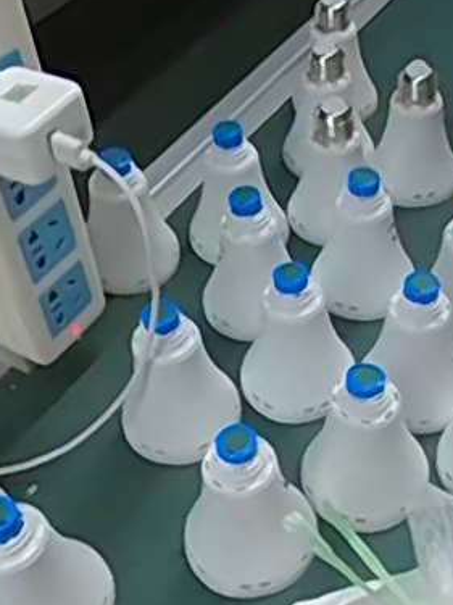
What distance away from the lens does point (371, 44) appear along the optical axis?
784mm

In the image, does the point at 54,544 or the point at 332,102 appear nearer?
the point at 54,544

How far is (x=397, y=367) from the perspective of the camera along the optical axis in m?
0.493

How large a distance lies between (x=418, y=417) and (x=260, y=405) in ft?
0.289

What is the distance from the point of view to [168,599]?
17.77 inches

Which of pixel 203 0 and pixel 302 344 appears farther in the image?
pixel 203 0

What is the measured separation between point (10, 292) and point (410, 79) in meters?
0.296

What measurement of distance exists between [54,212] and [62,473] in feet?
0.457

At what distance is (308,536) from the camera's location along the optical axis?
37.9cm

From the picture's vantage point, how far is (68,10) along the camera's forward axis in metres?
0.924

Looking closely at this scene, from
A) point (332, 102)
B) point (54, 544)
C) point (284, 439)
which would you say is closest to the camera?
point (54, 544)

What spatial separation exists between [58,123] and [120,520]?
0.683 ft

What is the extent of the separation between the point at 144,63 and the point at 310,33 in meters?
0.284

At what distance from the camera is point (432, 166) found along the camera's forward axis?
63.1 cm

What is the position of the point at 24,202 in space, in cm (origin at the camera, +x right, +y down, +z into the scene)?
(-9.5, -4.8, 45.7)

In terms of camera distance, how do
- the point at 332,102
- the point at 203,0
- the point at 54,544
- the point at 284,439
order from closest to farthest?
the point at 54,544 < the point at 284,439 < the point at 332,102 < the point at 203,0

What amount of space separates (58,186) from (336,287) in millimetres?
181

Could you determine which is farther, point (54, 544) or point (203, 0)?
point (203, 0)

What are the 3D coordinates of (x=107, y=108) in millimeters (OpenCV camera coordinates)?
(-117, -192, 944)

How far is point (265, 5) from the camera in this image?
3.111 ft

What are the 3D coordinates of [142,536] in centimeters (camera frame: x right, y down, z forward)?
(-4.2, 11.9, 47.7)

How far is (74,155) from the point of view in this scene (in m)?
0.385

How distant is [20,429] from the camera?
55.0cm
